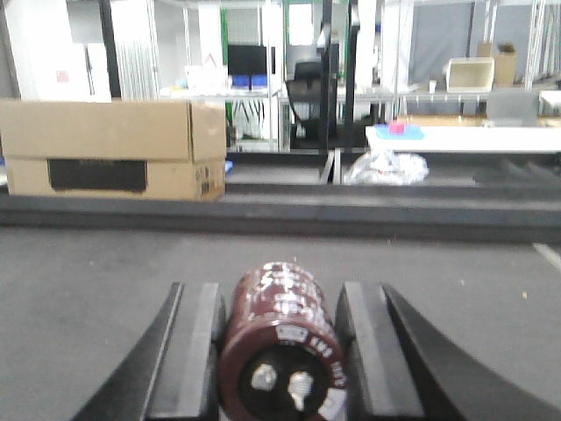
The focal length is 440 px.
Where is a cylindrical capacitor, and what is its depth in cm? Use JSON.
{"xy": [280, 333], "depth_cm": 10.6}
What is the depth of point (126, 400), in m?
0.075
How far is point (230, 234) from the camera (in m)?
0.971
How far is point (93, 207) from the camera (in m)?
1.004
